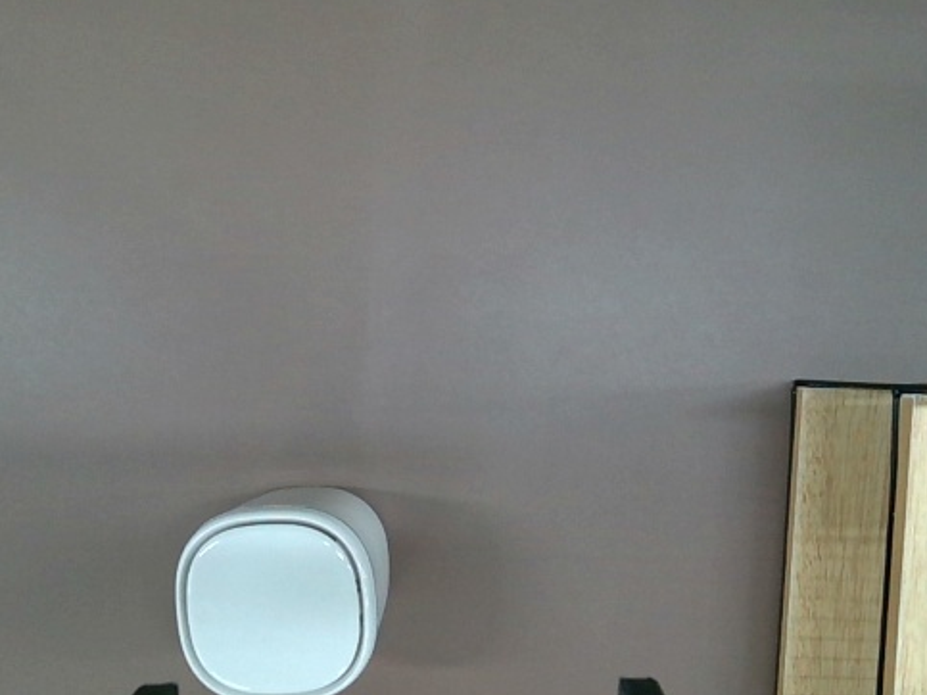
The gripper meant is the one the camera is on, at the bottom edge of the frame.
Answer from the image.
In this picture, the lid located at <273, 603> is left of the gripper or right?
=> left
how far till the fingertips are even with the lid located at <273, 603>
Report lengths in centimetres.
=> about 31.6 cm
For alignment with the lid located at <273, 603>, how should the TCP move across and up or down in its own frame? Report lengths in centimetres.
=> 11.0 cm to the left and 10.7 cm down
